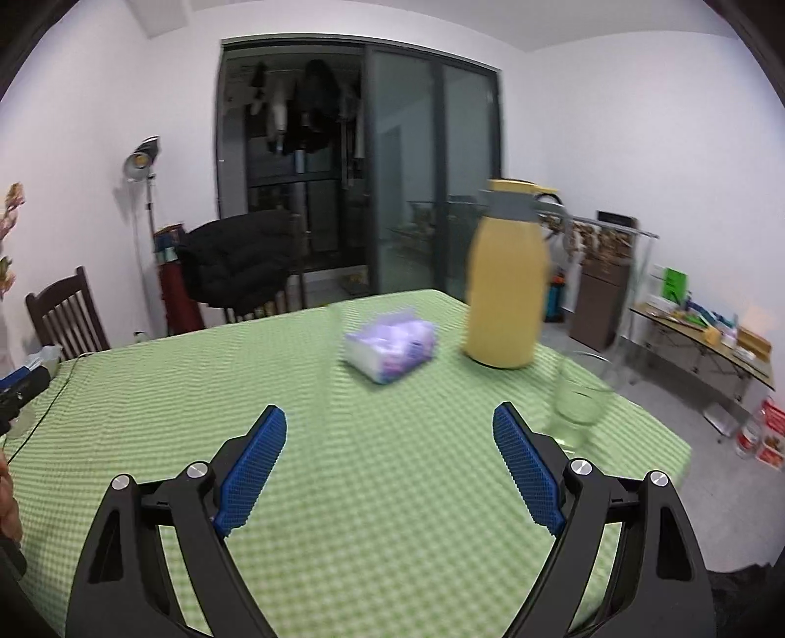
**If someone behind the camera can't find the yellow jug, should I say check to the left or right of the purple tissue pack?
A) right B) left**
A

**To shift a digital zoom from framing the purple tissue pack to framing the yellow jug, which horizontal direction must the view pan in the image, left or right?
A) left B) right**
B

